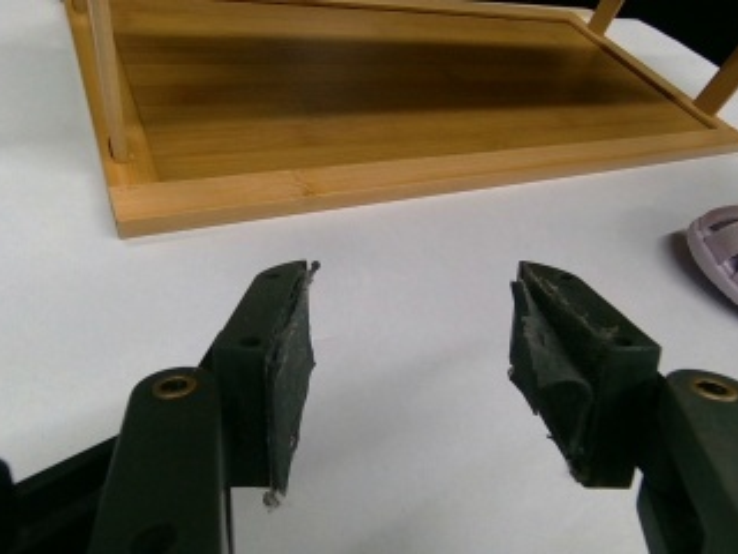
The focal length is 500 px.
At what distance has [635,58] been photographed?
1.528ft

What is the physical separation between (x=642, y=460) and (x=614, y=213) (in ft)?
0.828

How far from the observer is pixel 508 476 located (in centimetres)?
16.8

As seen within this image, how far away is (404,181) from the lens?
249mm

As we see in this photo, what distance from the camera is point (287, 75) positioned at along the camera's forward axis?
0.971 ft

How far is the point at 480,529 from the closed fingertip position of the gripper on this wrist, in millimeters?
86

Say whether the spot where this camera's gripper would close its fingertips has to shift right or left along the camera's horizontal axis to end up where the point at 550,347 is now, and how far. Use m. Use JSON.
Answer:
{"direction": "right", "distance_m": 0.021}

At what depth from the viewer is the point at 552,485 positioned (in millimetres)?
170

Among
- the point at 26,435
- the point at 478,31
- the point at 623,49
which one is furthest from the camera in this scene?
the point at 623,49

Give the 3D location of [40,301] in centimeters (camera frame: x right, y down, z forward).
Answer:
(-11.1, 0.8, 16.7)

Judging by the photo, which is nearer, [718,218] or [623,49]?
[718,218]

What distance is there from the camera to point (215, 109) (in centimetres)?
25.4

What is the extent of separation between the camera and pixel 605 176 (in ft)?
1.056

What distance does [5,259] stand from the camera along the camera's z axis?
0.174m

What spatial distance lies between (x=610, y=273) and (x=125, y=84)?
26.2 centimetres

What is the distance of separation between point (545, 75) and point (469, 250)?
0.235m

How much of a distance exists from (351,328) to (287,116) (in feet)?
0.442

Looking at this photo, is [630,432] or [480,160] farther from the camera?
[480,160]

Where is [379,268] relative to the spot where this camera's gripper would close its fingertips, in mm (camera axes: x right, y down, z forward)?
(-6, -10, 103)

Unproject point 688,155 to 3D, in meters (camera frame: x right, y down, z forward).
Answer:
(0.238, -0.090, 0.369)

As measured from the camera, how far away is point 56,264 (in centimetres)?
17.7

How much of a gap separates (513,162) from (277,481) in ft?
0.820

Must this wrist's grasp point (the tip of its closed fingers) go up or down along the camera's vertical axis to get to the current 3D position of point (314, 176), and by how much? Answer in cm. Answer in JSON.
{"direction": "up", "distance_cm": 5.3}

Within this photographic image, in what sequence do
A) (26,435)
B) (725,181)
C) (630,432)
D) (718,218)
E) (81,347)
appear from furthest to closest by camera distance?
(725,181)
(718,218)
(81,347)
(26,435)
(630,432)

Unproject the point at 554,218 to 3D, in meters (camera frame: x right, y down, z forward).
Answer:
(0.103, -0.033, 0.275)

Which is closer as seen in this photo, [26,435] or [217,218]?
[26,435]

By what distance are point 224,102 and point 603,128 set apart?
10.38 inches
